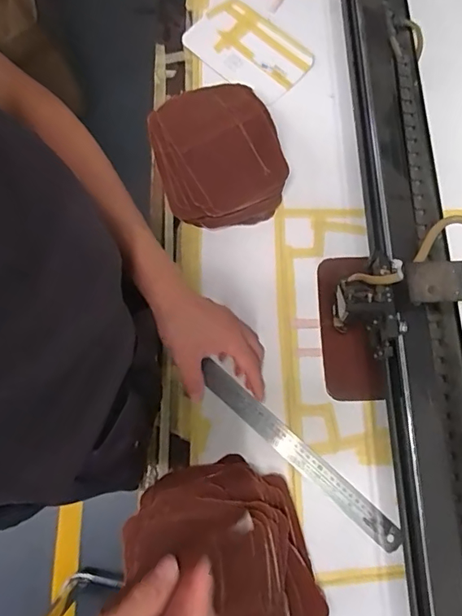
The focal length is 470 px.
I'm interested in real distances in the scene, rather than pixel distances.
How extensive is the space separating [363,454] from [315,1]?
2.364 ft

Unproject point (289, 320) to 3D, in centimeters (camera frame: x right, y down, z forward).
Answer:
(8.4, 1.5, 64.4)

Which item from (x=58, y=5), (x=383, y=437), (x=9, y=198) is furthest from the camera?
(x=58, y=5)

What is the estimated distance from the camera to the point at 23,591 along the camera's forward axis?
3.990 ft

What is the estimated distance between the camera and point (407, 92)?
582mm

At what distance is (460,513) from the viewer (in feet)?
1.53

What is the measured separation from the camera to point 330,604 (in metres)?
0.56

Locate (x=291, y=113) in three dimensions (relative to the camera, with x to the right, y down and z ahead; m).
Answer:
(0.099, -0.307, 0.717)

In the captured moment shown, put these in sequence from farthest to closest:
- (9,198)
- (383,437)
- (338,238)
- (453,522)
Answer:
(338,238), (383,437), (453,522), (9,198)

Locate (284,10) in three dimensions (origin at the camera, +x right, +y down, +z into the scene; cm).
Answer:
(9.2, -49.7, 75.1)

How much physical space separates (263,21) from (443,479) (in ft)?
2.37

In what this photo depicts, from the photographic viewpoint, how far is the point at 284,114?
721 millimetres

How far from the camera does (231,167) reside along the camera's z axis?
65.4cm

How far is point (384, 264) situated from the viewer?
485mm

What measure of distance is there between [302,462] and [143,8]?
1627 mm

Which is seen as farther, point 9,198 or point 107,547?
point 107,547

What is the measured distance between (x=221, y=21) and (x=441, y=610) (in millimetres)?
844

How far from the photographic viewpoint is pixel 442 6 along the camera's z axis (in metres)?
0.75

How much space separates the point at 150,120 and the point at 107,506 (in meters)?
1.06

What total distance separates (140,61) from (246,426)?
1542 millimetres

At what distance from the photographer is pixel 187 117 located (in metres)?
0.67

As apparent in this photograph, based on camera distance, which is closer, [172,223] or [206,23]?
[172,223]
